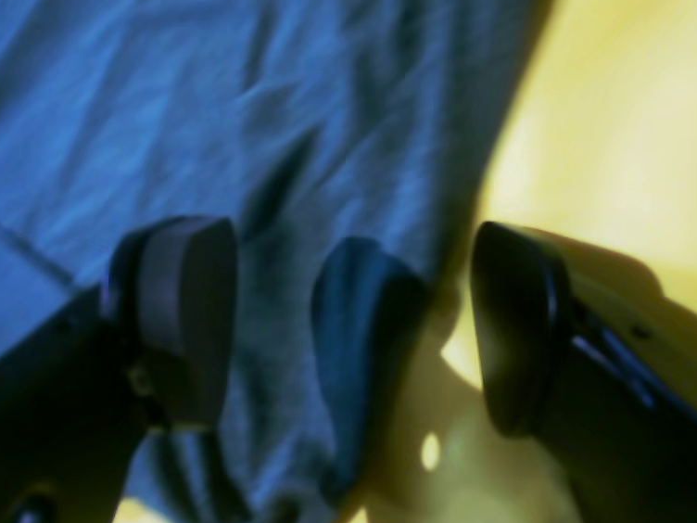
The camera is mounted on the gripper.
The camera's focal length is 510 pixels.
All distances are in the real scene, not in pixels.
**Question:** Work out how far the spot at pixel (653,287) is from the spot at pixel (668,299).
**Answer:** That's roughly 0.3 cm.

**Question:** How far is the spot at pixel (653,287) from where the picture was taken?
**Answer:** I'd estimate 9.4 cm.

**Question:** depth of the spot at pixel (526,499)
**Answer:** That's 10.1 cm.

